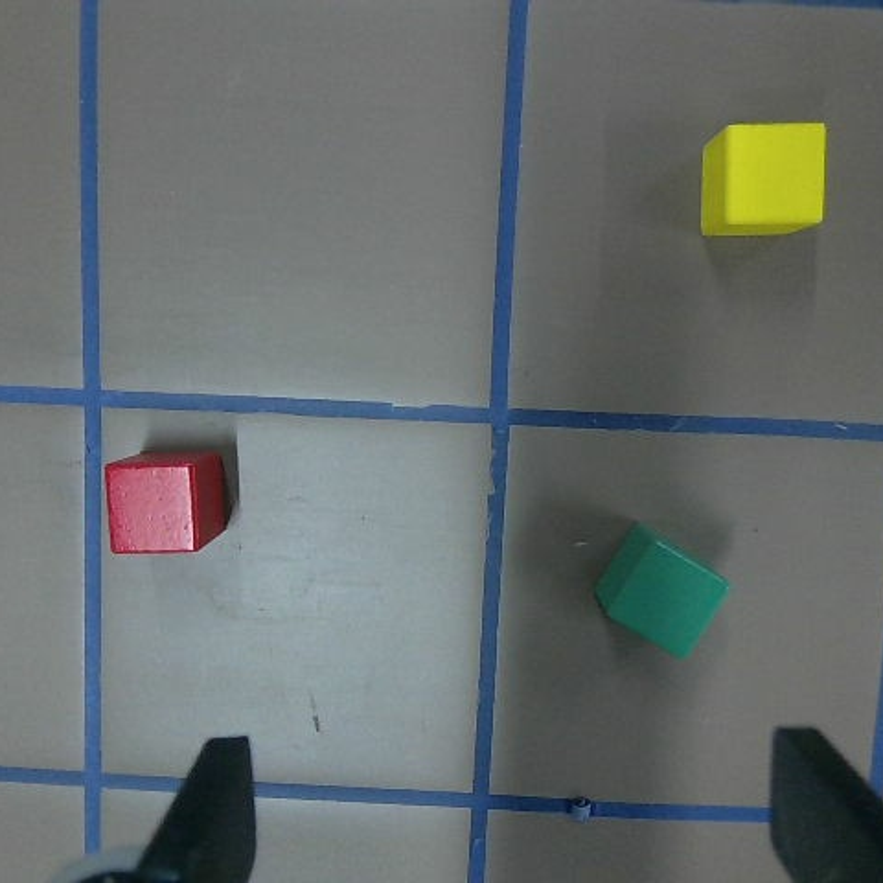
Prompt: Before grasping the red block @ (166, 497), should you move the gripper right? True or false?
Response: false

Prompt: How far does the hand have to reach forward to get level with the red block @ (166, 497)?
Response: 12 in

